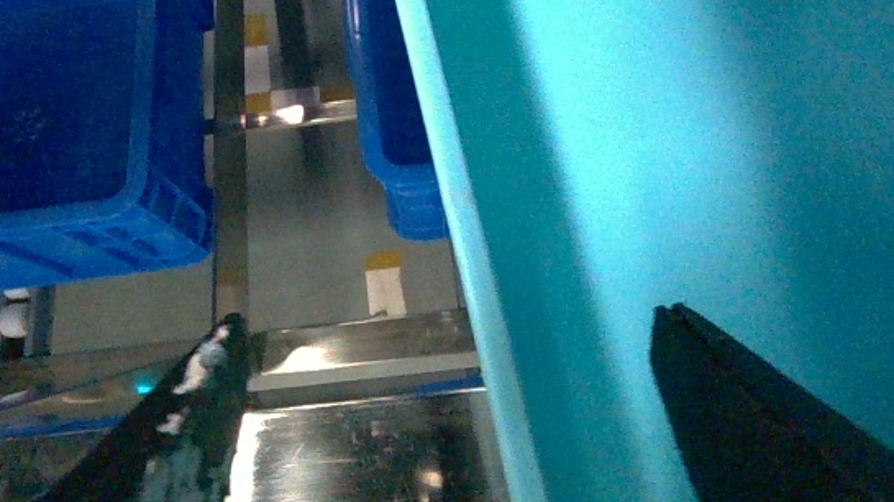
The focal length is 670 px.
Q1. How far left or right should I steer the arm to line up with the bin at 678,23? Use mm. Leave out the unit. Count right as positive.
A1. +76

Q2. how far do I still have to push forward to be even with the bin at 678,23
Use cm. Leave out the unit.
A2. 12

